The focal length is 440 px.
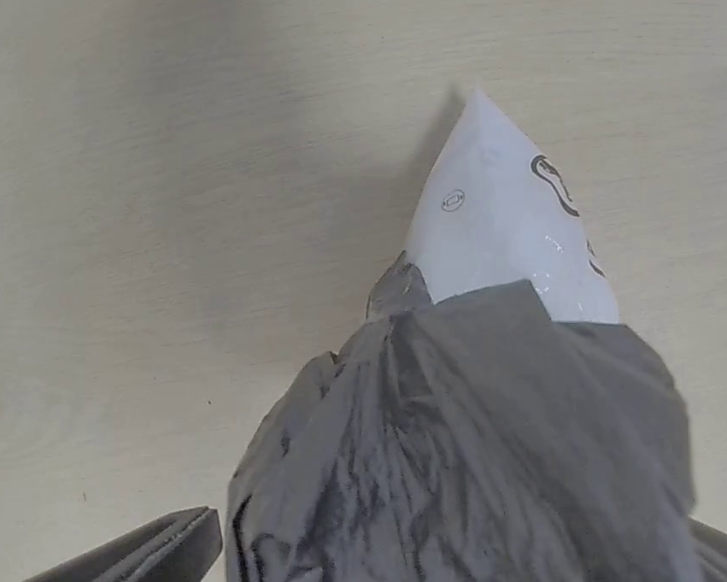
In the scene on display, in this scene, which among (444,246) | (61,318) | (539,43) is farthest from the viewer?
(61,318)

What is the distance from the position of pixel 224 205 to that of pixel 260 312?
0.05 meters

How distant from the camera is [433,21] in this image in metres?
0.18

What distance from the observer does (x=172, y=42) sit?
18.6 cm

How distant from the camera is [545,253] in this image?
114mm

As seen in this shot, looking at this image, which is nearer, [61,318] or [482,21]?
[482,21]

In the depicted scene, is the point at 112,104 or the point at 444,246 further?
the point at 112,104

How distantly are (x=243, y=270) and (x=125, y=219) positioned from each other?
0.06 metres

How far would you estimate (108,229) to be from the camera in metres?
0.20

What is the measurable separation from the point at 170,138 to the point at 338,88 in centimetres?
7.9

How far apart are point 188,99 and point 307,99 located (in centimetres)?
5.6

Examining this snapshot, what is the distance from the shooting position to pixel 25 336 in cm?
20.5

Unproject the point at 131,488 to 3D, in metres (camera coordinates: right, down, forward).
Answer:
(-0.122, 0.100, 0.205)

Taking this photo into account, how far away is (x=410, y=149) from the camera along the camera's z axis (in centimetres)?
18.2

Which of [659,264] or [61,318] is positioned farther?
[61,318]

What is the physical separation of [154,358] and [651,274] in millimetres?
233

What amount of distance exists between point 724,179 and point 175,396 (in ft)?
0.93

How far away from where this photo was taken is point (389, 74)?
0.590 feet

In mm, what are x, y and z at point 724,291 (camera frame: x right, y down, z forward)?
(175, 0, 174)

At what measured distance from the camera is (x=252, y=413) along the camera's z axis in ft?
0.65

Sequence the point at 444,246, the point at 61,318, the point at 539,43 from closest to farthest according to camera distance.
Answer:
the point at 444,246, the point at 539,43, the point at 61,318

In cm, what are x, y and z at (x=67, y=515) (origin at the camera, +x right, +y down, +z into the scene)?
(-17.1, 12.5, 21.1)

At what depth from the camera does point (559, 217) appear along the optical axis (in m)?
0.12
